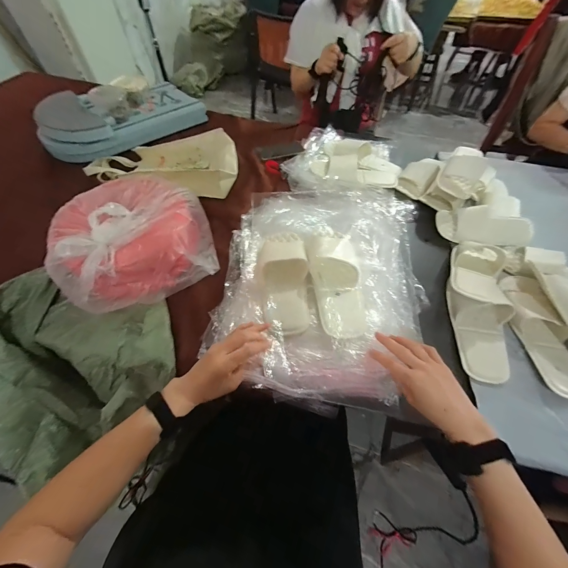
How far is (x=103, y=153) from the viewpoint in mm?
831

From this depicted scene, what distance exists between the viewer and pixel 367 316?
1.696ft

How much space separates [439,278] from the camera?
659mm

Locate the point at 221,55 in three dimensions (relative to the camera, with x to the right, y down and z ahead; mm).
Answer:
(-503, -1840, 2126)

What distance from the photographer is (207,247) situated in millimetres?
655

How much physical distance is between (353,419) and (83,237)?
3.490ft

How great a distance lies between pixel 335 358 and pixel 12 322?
652mm

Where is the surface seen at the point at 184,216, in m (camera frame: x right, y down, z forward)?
(-0.217, -0.146, 0.573)

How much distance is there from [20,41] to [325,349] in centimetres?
241.5

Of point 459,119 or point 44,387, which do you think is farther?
point 459,119

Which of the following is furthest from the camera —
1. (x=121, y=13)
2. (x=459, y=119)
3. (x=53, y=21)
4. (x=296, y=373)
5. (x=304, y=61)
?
(x=459, y=119)

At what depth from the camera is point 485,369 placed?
51.4 cm

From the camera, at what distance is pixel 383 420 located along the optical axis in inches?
39.96

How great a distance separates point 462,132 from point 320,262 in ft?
7.070

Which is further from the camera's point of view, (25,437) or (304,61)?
(304,61)

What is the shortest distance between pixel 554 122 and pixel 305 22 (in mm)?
925

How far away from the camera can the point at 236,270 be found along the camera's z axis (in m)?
0.577

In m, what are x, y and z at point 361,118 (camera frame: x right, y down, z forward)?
(0.297, -0.638, 1.018)

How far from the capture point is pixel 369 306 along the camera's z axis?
0.531 m

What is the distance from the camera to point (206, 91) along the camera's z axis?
7.380ft

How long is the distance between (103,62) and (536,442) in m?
2.407

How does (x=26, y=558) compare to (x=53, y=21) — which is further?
(x=53, y=21)

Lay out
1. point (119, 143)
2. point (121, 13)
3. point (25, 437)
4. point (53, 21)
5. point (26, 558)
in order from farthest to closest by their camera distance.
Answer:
point (121, 13), point (53, 21), point (119, 143), point (25, 437), point (26, 558)
